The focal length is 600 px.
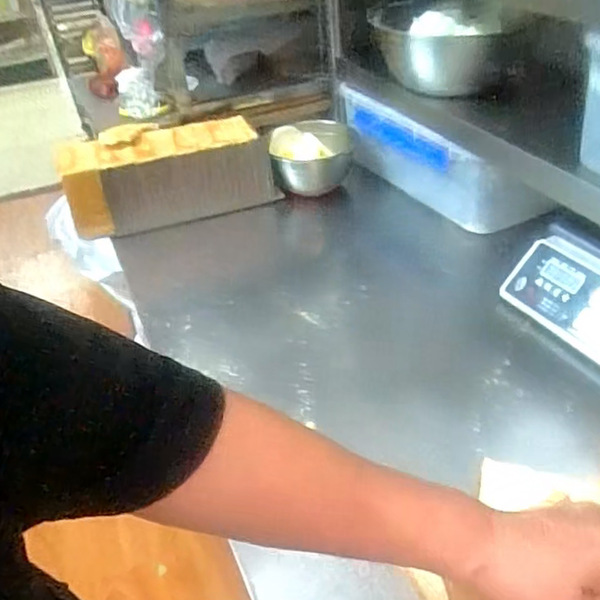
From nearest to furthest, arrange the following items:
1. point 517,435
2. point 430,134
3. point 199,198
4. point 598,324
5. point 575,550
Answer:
point 575,550 < point 517,435 < point 598,324 < point 430,134 < point 199,198

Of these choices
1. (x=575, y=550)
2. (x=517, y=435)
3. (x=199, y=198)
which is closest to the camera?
(x=575, y=550)

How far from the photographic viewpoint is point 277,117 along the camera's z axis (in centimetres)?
117.8

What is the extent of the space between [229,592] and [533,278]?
1023 millimetres

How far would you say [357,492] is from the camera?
0.328 meters

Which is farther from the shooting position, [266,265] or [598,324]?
[266,265]

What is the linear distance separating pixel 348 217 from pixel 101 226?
0.413 m

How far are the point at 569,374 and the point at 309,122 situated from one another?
68.2cm

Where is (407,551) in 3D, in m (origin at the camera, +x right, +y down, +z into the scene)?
(0.061, 0.143, 0.332)

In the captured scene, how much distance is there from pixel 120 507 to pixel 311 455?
0.351 feet

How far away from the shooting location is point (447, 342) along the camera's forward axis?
0.765 m

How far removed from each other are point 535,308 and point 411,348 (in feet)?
0.570

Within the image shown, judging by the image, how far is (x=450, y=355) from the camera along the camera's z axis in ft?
2.450

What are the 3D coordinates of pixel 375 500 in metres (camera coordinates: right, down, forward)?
(0.042, 0.112, 0.328)

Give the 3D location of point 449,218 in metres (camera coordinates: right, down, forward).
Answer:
(0.246, -0.132, 0.963)

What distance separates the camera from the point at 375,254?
3.153 feet

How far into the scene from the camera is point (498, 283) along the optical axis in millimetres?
831

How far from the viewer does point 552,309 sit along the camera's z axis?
2.460 ft

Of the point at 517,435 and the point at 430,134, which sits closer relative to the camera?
the point at 517,435

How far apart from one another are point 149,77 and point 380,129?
450 millimetres

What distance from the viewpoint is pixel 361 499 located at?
32.8cm

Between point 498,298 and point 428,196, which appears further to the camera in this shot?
point 428,196

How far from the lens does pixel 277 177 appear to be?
1050 mm
